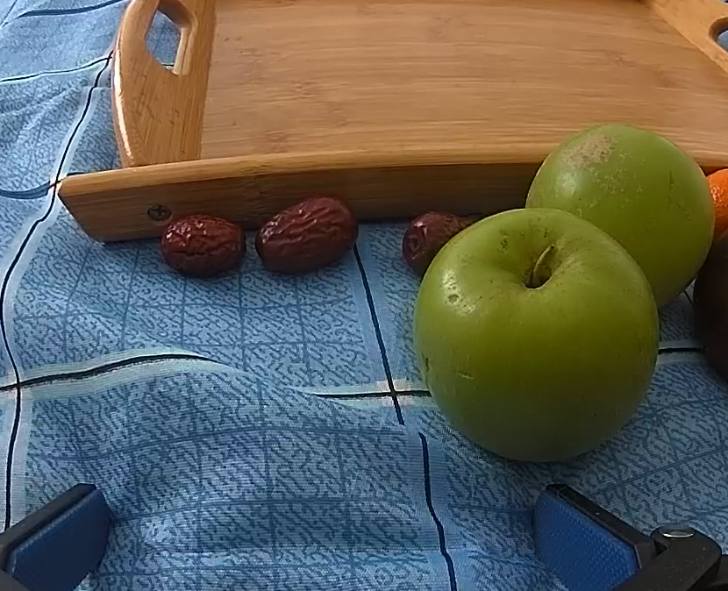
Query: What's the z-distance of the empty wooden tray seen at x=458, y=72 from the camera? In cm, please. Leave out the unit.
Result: 29.9
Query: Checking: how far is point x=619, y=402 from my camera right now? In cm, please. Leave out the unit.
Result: 14.0
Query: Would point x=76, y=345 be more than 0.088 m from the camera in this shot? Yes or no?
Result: Yes
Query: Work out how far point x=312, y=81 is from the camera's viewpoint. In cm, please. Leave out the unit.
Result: 28.5
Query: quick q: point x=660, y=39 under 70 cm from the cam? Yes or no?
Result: Yes
